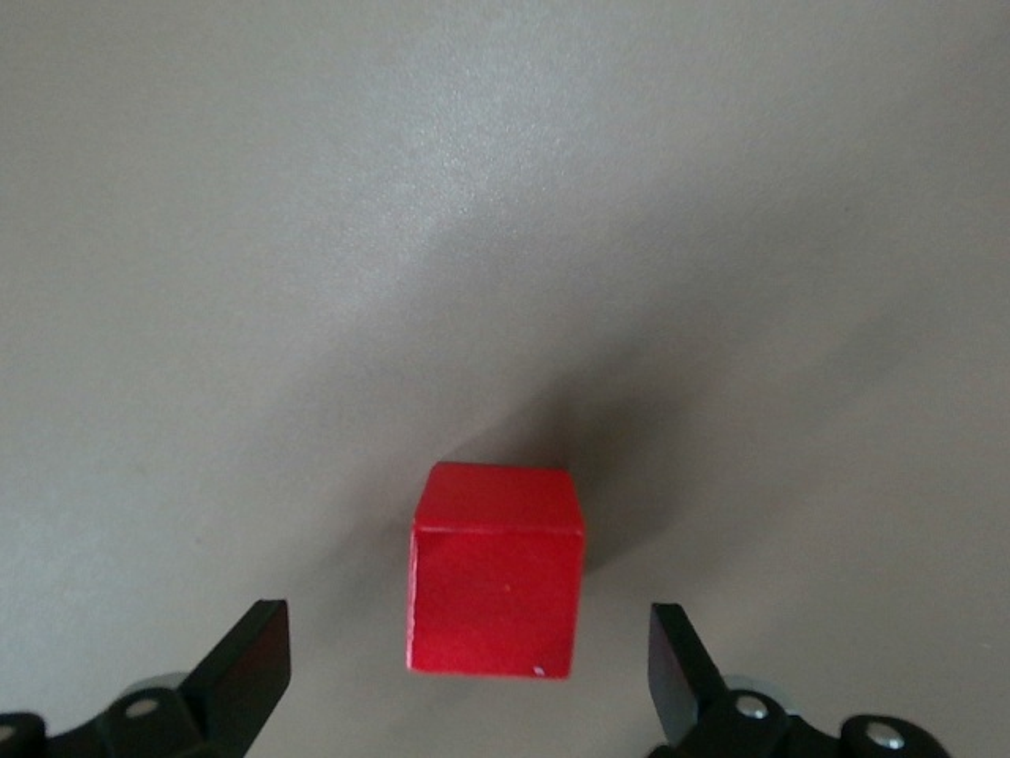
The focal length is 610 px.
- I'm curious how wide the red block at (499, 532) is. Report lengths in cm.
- Something like 4.5 cm.
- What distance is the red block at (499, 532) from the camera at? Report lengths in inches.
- The depth is 6.3 in.
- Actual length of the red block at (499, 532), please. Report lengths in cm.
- That's around 6.4 cm.
